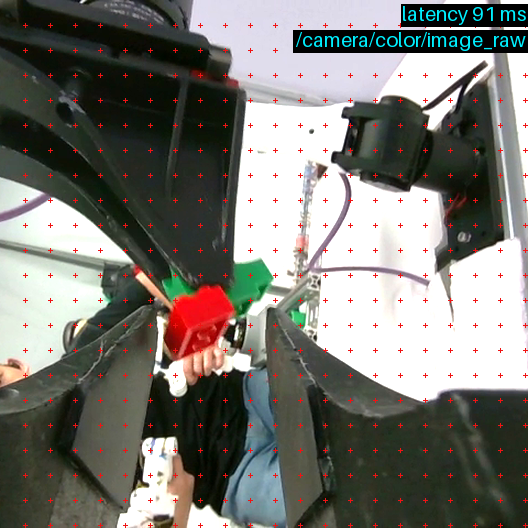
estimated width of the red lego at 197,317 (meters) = 0.024
